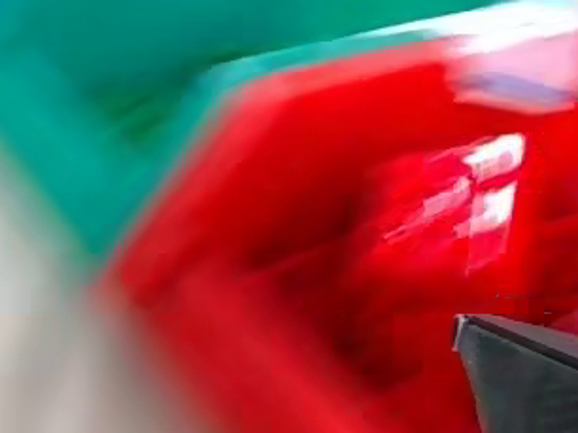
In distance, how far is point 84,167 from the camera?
213 millimetres

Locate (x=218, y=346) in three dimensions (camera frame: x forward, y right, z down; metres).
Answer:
(0.177, -0.017, 0.031)

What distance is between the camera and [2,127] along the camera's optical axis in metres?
0.239

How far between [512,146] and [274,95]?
66 millimetres

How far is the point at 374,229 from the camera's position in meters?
0.193

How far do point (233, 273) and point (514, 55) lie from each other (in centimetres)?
11.3

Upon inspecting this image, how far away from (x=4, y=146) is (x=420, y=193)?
13.6 cm

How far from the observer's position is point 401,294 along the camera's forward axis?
190 mm

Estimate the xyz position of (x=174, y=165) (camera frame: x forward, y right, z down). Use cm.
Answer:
(18.9, -2.9, -1.3)

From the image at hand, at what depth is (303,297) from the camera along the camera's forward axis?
203mm

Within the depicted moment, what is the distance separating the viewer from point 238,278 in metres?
0.192

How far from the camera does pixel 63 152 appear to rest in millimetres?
219

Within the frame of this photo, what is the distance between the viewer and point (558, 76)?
25.8cm

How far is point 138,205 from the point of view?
0.193 meters

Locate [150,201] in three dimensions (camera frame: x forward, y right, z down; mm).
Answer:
(190, -36, -4)

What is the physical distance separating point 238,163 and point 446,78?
0.072 m
